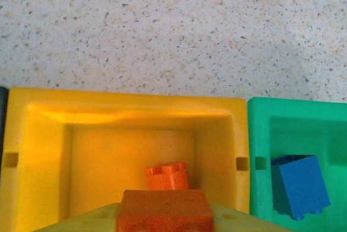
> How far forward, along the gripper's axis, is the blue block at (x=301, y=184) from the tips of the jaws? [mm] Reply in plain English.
The forward distance from the fingertips along the gripper's axis to the blue block at (x=301, y=184) is 65 mm.
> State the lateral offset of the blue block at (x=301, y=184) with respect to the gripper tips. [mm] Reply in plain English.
The side-to-side move that centers the gripper on the blue block at (x=301, y=184) is 99 mm right.
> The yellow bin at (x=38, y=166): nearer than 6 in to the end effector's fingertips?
Yes
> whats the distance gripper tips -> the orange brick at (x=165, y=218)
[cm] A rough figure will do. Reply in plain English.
The straight-line distance between the gripper tips and the orange brick at (x=165, y=218) is 2 cm.
